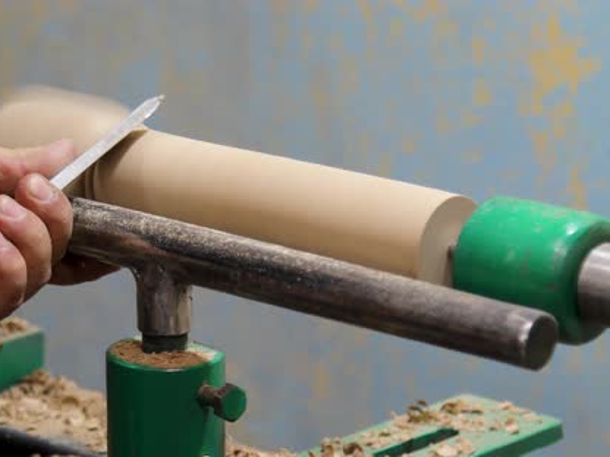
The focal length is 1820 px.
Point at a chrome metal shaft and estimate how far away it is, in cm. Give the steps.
Pixel: (313, 283)
Edge pixels: (75, 230), (555, 344)
Apparent size = √((555 − 75)² + (344 − 230)²) = 493 px
Real size ≈ 24.0 cm
Depth = focal length × real size ÷ apparent size = 1820 × 24.0 ÷ 493 = 88.6 cm
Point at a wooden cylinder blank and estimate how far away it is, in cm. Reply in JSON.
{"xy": [247, 191], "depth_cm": 98.0}
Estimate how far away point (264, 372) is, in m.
1.617
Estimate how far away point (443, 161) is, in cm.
142.3
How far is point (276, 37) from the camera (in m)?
1.507
